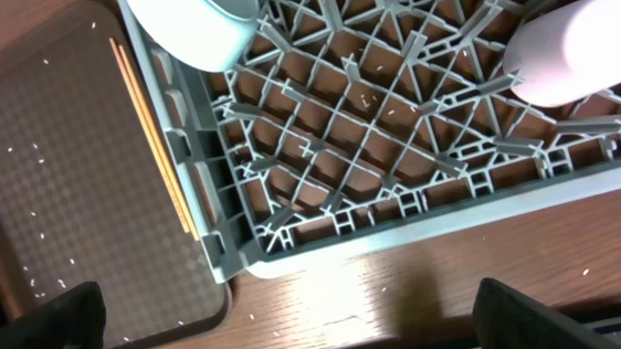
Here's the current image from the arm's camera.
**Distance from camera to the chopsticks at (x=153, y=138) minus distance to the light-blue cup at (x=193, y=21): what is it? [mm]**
134 mm

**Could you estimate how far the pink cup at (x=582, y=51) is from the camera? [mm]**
236 mm

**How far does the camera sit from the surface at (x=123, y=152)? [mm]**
414 mm

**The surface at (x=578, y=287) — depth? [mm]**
353 mm

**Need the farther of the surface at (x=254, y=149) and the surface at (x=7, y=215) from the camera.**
The surface at (x=7, y=215)

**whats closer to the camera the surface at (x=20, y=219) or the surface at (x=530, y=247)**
The surface at (x=530, y=247)

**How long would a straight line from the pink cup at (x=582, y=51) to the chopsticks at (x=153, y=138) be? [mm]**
392 mm

